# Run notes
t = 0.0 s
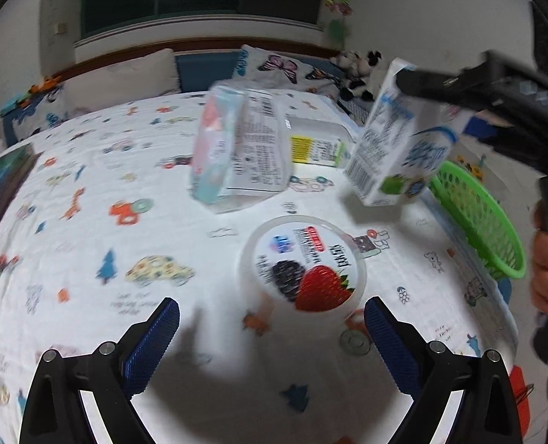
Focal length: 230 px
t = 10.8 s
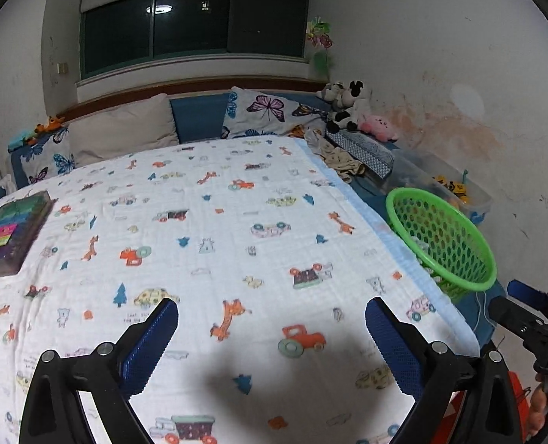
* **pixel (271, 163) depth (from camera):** 495 millimeters.
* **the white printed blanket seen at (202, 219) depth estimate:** 328 millimeters.
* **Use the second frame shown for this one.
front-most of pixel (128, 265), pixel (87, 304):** Pixel (87, 304).
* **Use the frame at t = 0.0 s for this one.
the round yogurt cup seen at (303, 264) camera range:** 154 millimeters.
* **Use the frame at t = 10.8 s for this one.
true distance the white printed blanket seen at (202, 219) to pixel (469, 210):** 812 millimeters.
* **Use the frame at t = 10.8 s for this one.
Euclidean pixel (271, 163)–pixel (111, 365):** 478 millimeters.
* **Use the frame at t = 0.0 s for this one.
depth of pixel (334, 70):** 1181 millimeters.
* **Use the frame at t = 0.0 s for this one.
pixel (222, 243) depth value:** 179 millimeters.
